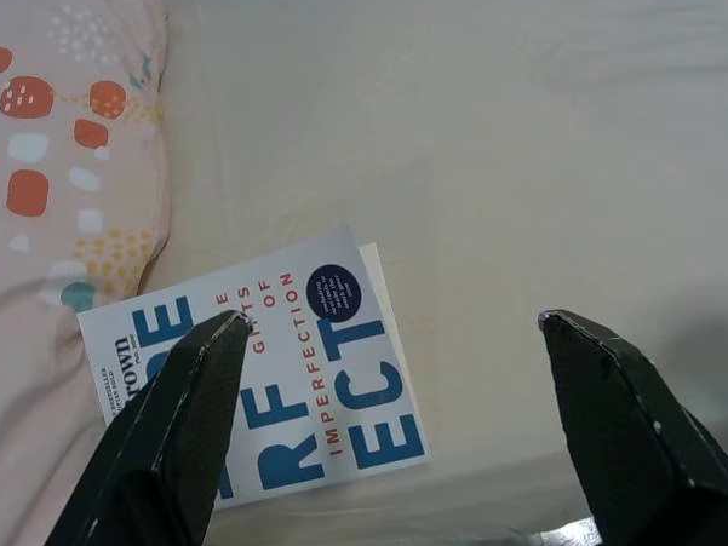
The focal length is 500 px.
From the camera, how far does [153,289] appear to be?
0.381m

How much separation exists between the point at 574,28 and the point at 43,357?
1.485ft

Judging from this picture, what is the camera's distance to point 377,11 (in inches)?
17.94

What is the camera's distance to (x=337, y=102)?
1.376 ft

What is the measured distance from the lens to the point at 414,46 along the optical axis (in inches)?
16.79

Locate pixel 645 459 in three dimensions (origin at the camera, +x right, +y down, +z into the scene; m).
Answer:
(0.041, 0.027, 0.072)

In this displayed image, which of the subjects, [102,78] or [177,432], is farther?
[102,78]

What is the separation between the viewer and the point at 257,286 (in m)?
0.306

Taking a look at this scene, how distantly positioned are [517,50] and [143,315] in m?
0.352

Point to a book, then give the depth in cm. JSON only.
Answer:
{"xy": [273, 374], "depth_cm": 30.4}

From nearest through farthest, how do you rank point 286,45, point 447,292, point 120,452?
point 120,452 < point 447,292 < point 286,45

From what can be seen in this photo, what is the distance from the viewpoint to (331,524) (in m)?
0.312

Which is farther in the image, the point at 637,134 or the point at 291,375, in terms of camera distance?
the point at 637,134

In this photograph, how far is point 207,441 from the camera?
0.082 m

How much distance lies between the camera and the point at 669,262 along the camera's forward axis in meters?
0.307

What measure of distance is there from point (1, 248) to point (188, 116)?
20.7 centimetres

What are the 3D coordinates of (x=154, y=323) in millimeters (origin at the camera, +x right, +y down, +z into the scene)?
(-136, 33, 319)

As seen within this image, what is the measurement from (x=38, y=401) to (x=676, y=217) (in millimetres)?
405
